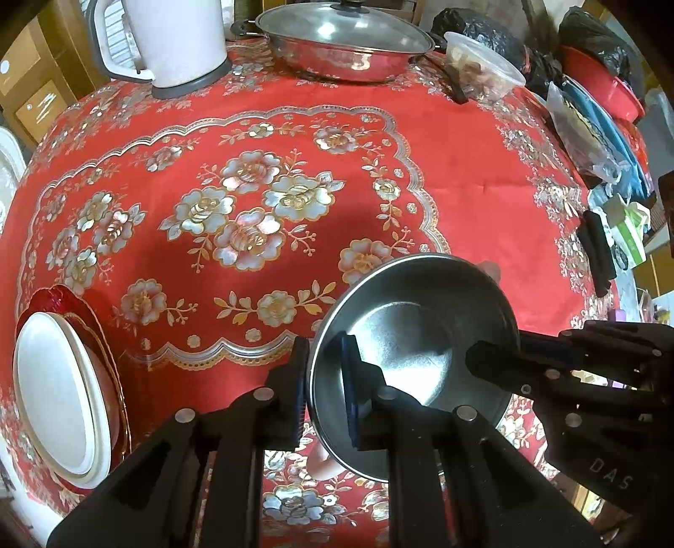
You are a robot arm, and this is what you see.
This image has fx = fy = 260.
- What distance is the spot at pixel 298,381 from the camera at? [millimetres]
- Approx. 87mm
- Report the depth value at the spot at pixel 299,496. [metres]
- Approx. 0.155m
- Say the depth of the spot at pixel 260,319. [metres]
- Approx. 0.196m
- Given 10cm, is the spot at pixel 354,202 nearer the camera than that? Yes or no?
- No
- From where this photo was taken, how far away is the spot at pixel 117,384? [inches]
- Approx. 5.0in
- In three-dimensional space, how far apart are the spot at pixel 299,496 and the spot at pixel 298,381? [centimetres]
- Approx. 15.7cm
